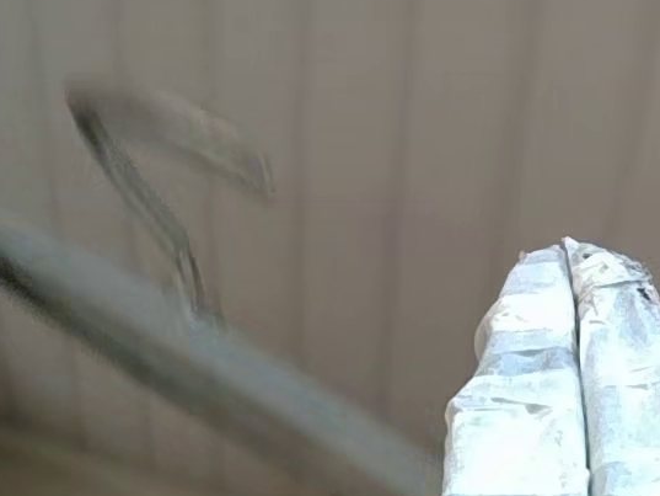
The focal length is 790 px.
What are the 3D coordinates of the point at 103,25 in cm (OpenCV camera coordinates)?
(-15.4, -15.6, 62.3)

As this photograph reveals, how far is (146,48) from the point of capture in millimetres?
610

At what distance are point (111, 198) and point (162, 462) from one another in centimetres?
23.9

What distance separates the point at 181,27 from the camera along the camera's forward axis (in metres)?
0.59

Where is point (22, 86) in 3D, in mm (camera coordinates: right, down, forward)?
(-227, -121, 680)

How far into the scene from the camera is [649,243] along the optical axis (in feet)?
1.52

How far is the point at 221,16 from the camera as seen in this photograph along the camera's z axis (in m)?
0.57

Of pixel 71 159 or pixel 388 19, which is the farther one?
pixel 71 159

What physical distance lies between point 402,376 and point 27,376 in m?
0.39

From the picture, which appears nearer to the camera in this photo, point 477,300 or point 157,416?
point 477,300

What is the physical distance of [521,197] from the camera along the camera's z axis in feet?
1.64

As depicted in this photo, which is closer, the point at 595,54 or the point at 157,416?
the point at 595,54

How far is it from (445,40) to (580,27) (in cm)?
8.6

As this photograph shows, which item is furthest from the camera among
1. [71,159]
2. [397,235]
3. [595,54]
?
[71,159]

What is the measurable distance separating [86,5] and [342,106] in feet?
0.68

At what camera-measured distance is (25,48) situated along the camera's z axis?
666mm

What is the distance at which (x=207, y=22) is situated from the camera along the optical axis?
0.58 meters

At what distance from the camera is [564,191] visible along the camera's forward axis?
1.584 feet

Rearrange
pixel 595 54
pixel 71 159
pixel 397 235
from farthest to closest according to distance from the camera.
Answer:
pixel 71 159 → pixel 397 235 → pixel 595 54

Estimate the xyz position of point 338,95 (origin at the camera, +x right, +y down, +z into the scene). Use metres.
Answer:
(0.009, -0.100, 0.544)

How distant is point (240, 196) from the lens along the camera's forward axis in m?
0.61

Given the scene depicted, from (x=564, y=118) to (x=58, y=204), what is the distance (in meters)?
0.42

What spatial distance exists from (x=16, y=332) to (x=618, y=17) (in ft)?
1.96
